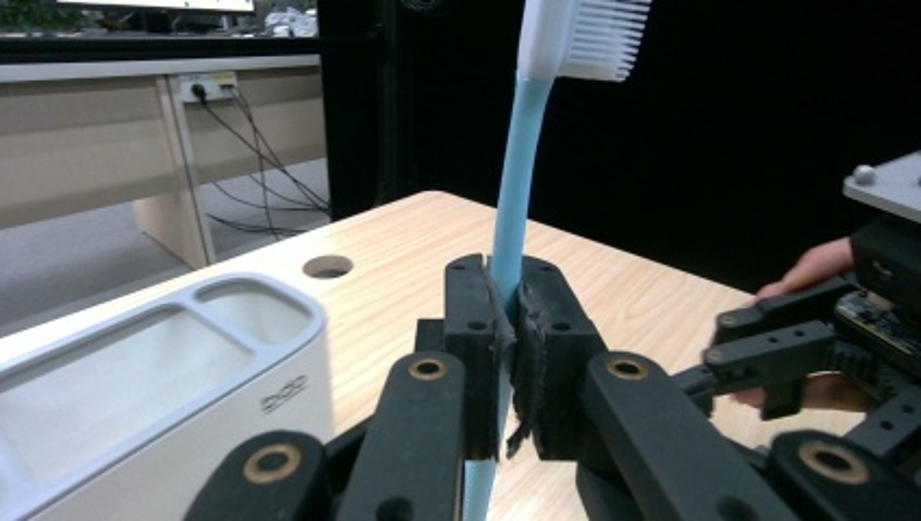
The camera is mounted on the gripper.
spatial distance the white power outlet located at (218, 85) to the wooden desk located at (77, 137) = 39 centimeters
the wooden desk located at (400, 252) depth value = 50 centimeters
